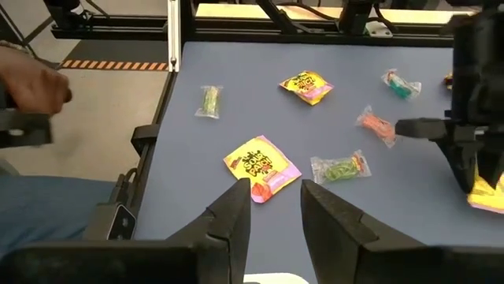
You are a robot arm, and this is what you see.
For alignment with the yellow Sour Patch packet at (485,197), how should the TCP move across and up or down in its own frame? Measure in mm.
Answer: 279 millimetres to the right and 120 millimetres down
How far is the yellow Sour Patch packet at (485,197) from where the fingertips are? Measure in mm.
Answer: 352 millimetres
